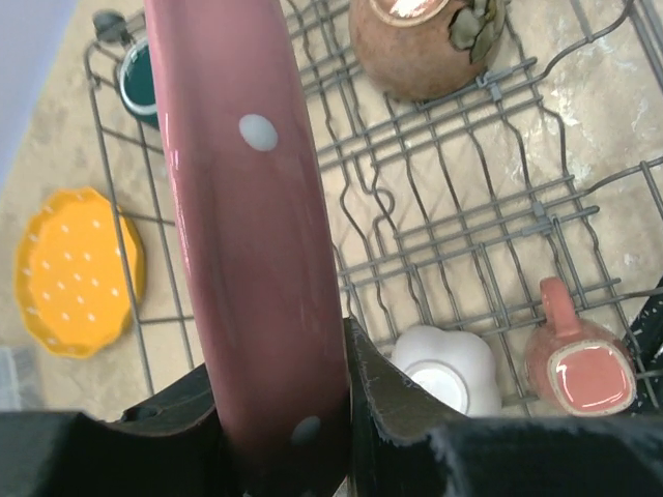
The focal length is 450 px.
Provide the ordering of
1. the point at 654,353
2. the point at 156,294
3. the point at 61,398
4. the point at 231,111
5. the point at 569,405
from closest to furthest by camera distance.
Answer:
1. the point at 231,111
2. the point at 569,405
3. the point at 654,353
4. the point at 156,294
5. the point at 61,398

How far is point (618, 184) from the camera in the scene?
34.1cm

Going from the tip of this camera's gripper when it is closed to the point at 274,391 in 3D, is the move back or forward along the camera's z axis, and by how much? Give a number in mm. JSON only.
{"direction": "back", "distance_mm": 76}

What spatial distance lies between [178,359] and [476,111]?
1.266 ft

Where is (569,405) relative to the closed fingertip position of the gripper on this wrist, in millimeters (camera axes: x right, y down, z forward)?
(147, 67, 112)

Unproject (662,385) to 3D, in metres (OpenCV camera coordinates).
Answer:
(0.242, 0.100, 0.323)

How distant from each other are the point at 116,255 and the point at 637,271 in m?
0.51

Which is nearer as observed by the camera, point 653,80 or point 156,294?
point 653,80

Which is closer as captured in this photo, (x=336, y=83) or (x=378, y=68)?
(x=378, y=68)

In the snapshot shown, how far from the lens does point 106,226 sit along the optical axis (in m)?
0.51

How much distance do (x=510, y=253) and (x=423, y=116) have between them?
14.1cm

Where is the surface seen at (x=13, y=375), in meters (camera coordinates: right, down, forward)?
(-0.378, 0.151, 0.525)

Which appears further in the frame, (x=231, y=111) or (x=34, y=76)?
(x=34, y=76)

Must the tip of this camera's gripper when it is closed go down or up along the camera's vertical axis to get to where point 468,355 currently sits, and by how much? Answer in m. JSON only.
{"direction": "down", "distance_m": 0.055}

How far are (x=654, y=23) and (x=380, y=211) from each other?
0.25m

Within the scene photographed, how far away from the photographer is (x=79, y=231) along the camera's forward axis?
0.53 meters

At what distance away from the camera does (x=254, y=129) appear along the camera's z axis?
7.1 centimetres

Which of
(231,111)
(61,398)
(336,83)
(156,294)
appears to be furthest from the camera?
(61,398)

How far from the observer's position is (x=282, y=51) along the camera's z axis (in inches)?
3.03

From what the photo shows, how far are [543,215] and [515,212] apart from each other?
0.85 inches

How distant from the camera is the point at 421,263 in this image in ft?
1.27

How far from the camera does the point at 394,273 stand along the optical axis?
1.289 ft

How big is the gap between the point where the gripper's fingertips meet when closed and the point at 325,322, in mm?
73

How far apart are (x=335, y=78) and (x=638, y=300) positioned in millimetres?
319

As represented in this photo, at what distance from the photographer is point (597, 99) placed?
0.35 metres

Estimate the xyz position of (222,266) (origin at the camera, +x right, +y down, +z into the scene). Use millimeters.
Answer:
(-16, 3, 67)

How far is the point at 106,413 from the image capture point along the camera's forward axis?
51.2cm
